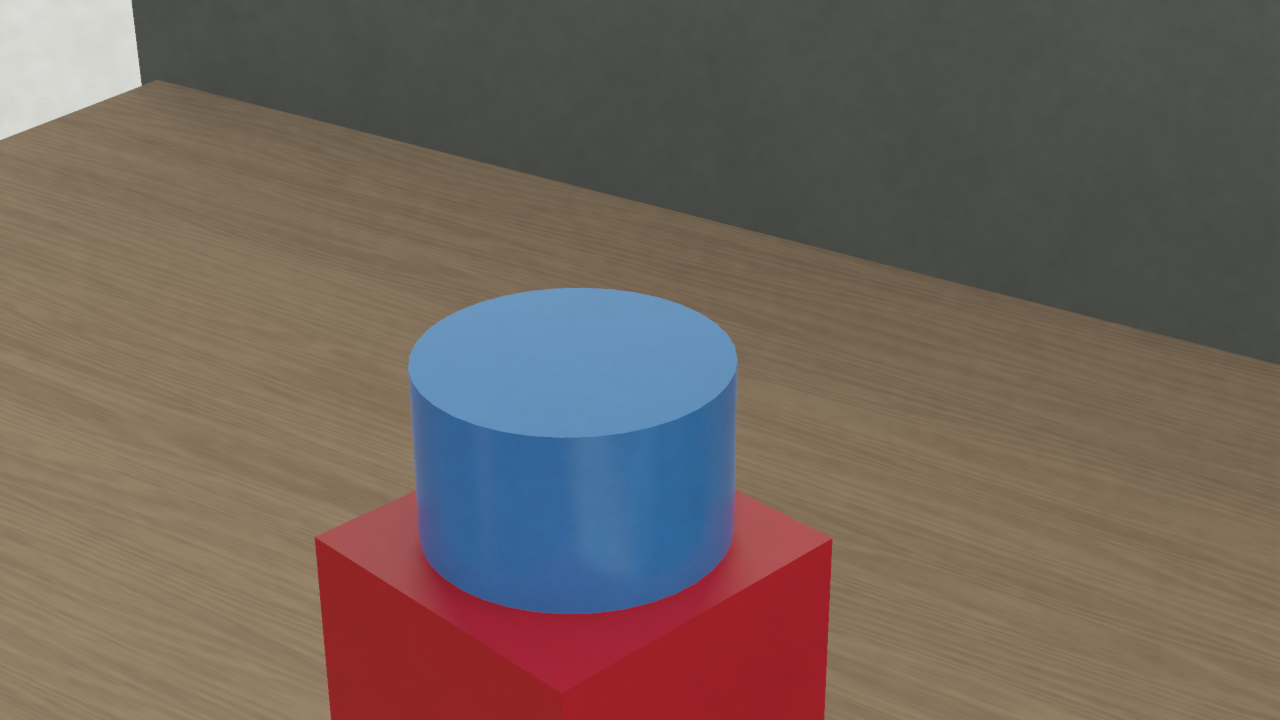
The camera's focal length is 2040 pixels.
Question: Please identify which of the surface at (148, 487) and the cylinder at (574, 448) is nearest the camera.
[A] the cylinder at (574, 448)
[B] the surface at (148, 487)
Answer: A

Question: What is the true 3D distance from the surface at (654, 389) to the cylinder at (574, 448)? Report lengths in cm.
Answer: 1.5 centimeters

Question: Roughly how far is the surface at (389, 573) from the surface at (774, 696) in the actual scene?
[A] 5.2 centimeters
[B] 2.5 centimeters
Answer: A

Question: How far off is the surface at (537, 694) from whoever took this picture?
[A] 23.6 centimeters
[B] 11.4 centimeters
Answer: A

